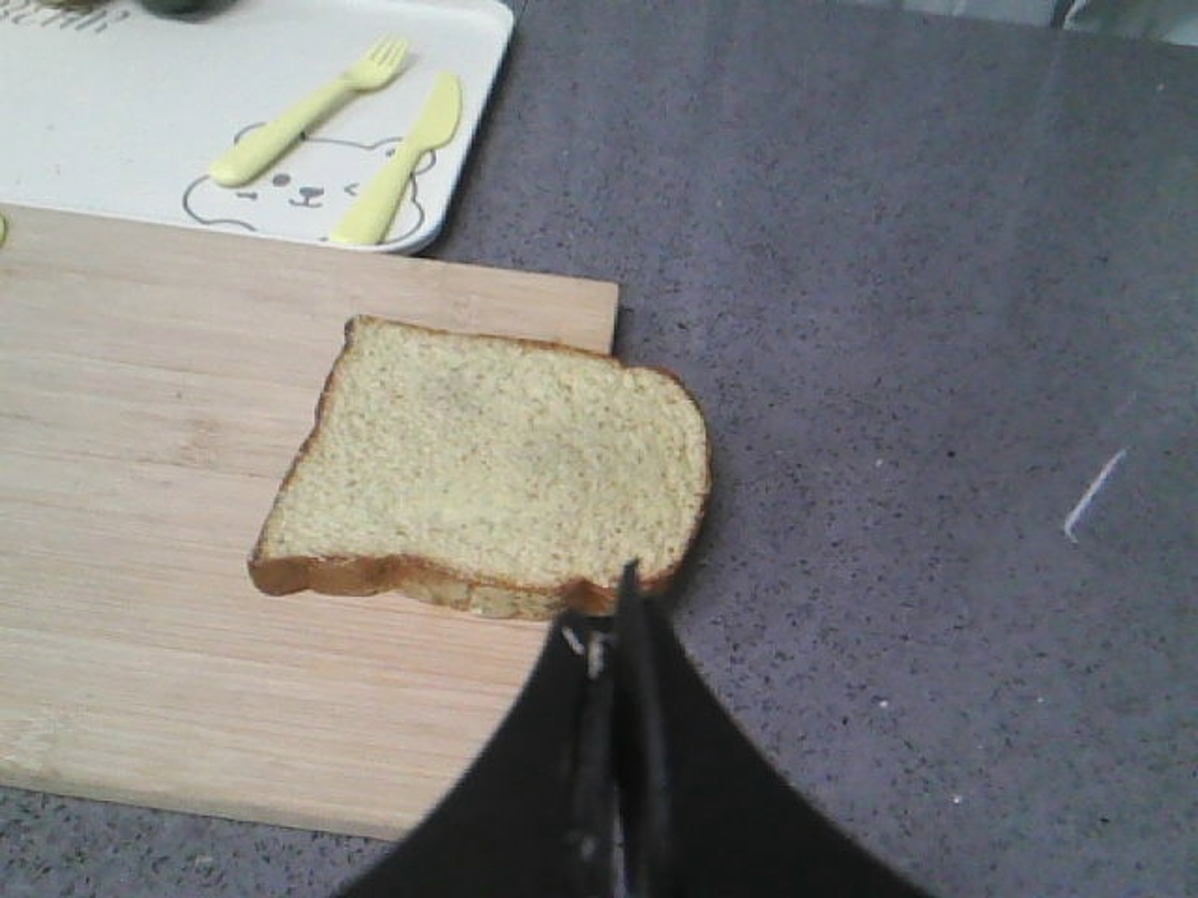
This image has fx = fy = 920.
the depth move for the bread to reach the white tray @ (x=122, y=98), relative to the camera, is farther
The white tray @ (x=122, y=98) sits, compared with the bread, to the left in the photo.
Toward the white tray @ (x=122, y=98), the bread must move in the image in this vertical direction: up.
